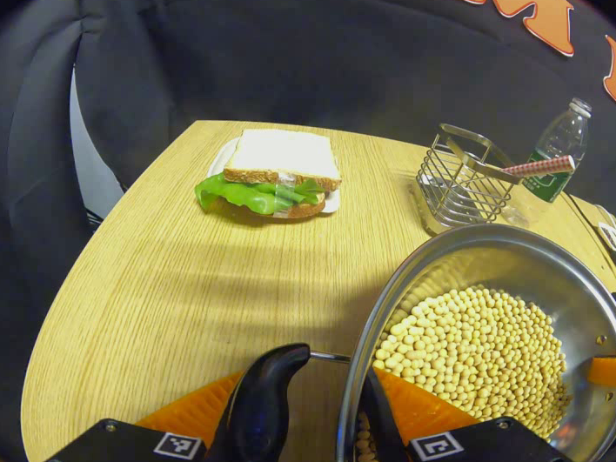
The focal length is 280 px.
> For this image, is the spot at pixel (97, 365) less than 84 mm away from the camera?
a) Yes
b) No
b
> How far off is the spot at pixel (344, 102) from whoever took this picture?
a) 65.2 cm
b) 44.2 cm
b
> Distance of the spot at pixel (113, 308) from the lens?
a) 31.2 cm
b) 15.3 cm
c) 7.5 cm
b
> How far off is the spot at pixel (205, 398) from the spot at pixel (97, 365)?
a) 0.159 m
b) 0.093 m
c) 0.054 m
b
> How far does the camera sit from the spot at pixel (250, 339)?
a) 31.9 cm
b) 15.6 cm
b
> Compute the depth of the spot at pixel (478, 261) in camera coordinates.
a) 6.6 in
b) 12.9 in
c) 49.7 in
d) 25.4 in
a
